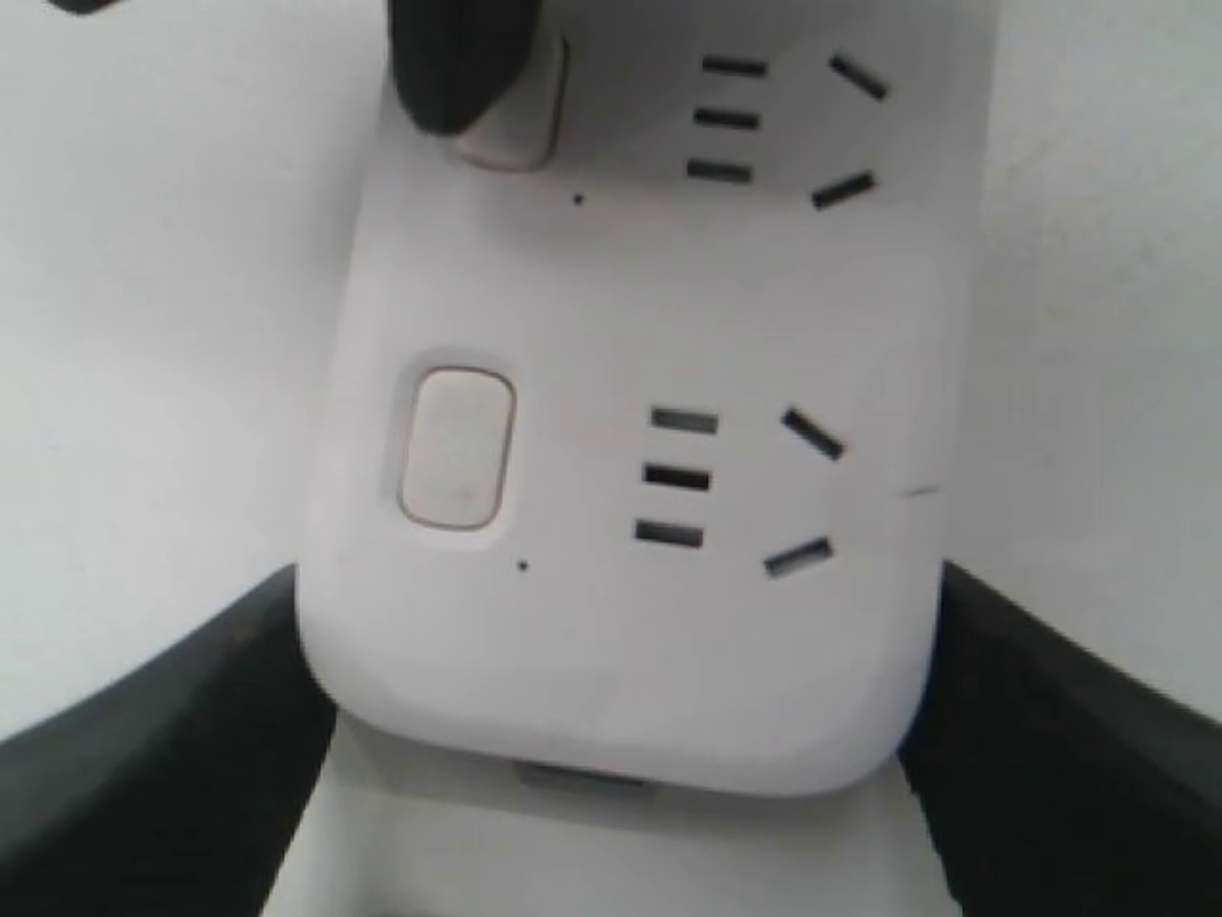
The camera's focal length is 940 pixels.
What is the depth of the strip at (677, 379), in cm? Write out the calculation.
True span ≈ 6.7 cm
Endpoints: (339, 344), (954, 408)
Span in pixels = √((954 - 339)² + (408 - 344)²) = 618 px
Distance from the camera = focal length × true span / span in pixels = 940 × 6.7 / 618 = 10.2 cm
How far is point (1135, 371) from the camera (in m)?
0.131
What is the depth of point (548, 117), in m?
0.106
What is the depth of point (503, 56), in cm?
9.4
